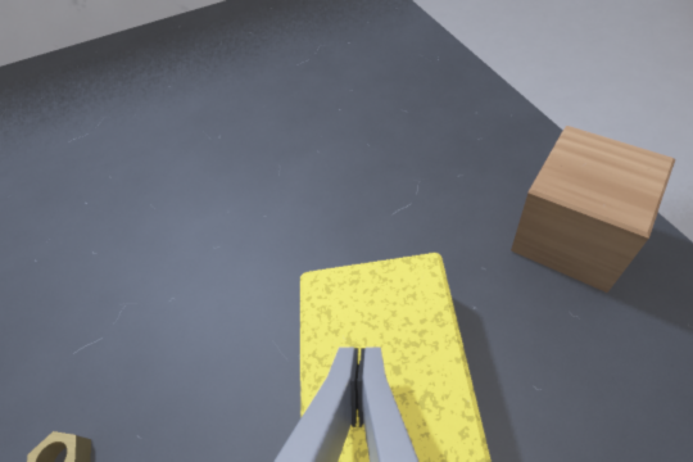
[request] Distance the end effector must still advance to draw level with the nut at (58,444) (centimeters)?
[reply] 1.3 cm.
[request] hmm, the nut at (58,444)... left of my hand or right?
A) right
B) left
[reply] B) left
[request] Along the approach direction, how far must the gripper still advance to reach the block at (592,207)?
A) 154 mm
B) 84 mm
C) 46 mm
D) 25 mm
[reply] C) 46 mm
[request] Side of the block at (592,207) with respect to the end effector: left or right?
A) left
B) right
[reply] B) right
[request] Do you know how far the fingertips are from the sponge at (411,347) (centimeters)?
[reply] 2.4 cm.
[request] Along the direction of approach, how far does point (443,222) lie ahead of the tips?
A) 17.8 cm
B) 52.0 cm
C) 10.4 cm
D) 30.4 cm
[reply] C) 10.4 cm
